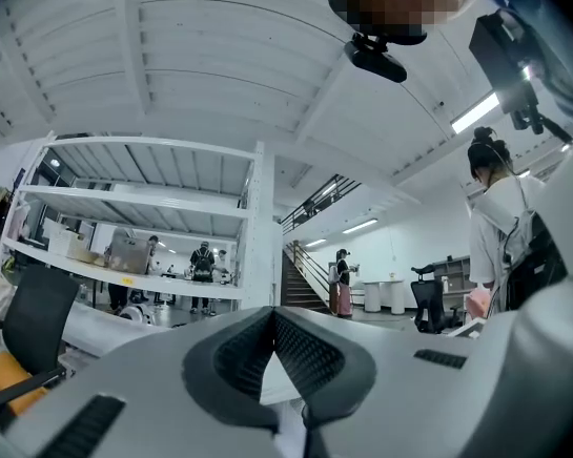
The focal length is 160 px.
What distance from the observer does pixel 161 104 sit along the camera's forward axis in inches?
47.26

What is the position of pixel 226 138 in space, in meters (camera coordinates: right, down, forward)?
(-0.695, -1.096, 1.657)

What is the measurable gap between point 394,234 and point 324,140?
2.86 meters

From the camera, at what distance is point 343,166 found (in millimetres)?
2043

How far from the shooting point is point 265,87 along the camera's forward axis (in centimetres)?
127.0

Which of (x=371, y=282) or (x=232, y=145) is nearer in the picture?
(x=232, y=145)

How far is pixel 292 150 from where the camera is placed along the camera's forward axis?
181.3 cm

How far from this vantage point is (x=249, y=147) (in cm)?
179.0

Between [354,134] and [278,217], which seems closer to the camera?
[354,134]

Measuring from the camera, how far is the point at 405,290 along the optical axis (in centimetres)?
293.8

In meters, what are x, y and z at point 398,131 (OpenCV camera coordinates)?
(1.476, -1.250, 1.665)

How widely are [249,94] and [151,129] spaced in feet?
3.97

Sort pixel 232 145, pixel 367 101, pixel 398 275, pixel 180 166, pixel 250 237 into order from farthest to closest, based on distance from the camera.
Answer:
pixel 398 275, pixel 232 145, pixel 367 101, pixel 180 166, pixel 250 237

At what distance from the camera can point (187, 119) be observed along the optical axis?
1.36m

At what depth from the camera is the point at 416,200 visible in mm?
2797

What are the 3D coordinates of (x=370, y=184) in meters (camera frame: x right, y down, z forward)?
(1.371, -0.723, 2.403)

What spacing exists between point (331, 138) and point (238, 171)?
1.47 metres

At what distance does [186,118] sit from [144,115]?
19.44 inches

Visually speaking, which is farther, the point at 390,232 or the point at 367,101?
the point at 390,232

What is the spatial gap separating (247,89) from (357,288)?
4482mm

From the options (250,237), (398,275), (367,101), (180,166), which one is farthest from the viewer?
(398,275)

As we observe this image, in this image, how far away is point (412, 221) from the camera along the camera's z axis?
10.111ft

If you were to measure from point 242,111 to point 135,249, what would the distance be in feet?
5.66
